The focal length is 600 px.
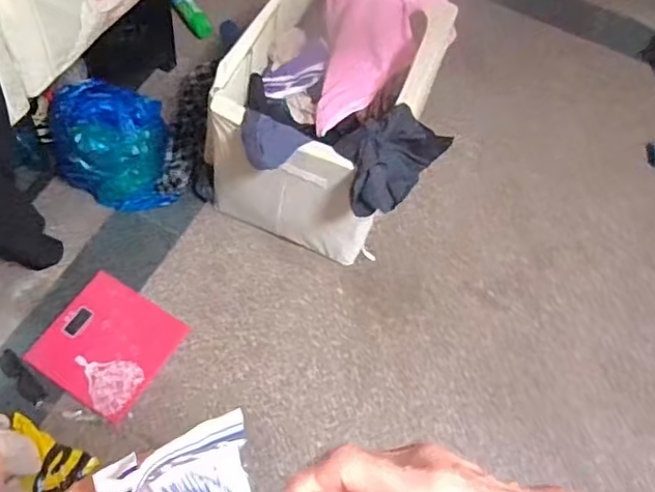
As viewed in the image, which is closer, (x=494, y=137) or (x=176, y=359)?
(x=176, y=359)

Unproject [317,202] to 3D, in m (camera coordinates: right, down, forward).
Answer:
(-0.029, -0.100, 1.400)

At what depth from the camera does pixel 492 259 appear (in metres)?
1.703

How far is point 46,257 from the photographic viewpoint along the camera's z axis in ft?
4.720

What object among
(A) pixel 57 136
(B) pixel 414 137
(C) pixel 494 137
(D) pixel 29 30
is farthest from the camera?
(C) pixel 494 137

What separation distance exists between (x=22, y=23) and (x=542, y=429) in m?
1.437

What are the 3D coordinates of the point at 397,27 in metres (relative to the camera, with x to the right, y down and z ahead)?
(0.174, -0.567, 1.595)

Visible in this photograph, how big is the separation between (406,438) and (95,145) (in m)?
1.022

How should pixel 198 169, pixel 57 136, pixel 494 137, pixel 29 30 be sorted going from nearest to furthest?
pixel 29 30, pixel 57 136, pixel 198 169, pixel 494 137

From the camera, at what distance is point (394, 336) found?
1542mm

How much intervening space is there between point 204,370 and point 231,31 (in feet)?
3.786

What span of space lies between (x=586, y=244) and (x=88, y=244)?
1341 millimetres

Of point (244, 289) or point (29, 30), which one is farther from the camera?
point (244, 289)

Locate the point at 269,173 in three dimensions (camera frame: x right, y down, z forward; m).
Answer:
(-0.139, -0.167, 1.389)

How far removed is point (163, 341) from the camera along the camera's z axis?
4.708ft

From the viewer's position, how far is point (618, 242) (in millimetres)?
1735

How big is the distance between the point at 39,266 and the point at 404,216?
98.4cm

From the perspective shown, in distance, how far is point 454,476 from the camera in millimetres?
301

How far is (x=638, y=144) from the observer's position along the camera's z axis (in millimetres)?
1916

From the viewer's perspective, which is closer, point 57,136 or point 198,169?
point 57,136

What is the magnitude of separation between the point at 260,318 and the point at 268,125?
49.3 centimetres

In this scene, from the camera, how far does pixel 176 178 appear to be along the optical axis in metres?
1.585

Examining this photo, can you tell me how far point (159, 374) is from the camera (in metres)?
1.389
